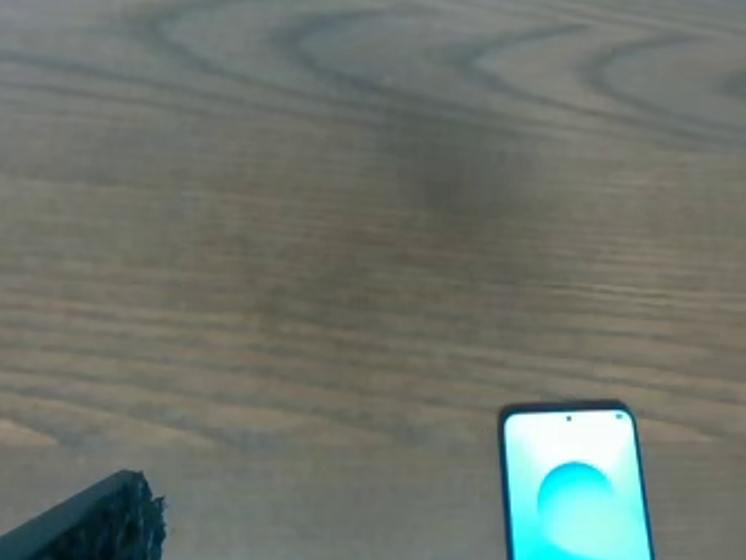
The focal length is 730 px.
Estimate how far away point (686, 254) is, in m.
0.460
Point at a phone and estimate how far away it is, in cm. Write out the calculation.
Position in the image: (574, 496)
Edges: (508, 539), (649, 527)
Apparent size = √((649 - 508)² + (539 - 527)²) = 142 px
Real size ≈ 7.6 cm
Distance = focal length × real size / apparent size = 730 × 7.6 / 142 = 39.1 cm
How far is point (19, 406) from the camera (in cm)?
35.5
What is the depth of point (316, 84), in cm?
45.9
